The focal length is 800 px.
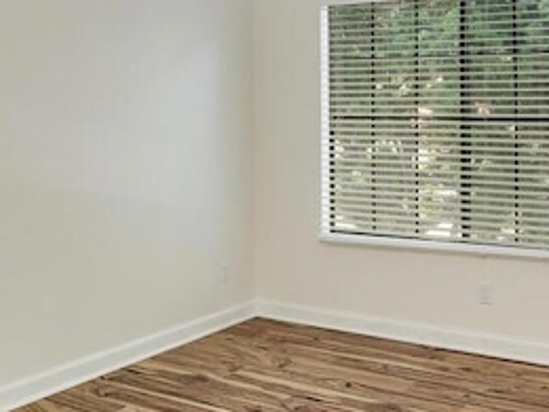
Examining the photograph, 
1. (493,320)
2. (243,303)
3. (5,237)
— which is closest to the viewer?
(5,237)

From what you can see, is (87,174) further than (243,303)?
No

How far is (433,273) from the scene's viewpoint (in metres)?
4.59

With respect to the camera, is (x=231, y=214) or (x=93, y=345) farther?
(x=231, y=214)

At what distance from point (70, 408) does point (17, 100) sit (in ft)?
4.65

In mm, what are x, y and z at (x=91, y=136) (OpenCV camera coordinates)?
(-911, -360, 4093)

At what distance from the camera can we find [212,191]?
490cm

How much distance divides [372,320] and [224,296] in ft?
3.06

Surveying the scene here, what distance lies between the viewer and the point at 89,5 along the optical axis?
157 inches

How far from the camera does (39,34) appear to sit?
12.4 ft

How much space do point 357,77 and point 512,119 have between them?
3.37 feet

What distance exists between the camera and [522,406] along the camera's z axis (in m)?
3.67

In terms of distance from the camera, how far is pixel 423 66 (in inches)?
179

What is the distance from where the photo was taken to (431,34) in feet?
14.7

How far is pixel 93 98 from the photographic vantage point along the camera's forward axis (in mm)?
4080

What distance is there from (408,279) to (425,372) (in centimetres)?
68

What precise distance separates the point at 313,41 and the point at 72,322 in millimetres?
2152

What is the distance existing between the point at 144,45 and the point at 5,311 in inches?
60.5

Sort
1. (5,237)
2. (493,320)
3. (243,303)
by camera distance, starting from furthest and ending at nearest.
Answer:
(243,303), (493,320), (5,237)

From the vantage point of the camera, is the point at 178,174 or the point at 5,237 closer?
the point at 5,237

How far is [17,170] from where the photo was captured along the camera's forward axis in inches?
148

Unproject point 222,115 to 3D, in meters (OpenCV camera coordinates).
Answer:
(-0.31, -0.57, 4.94)

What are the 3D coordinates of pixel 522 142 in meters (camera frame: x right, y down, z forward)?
(1.35, -0.34, 4.22)
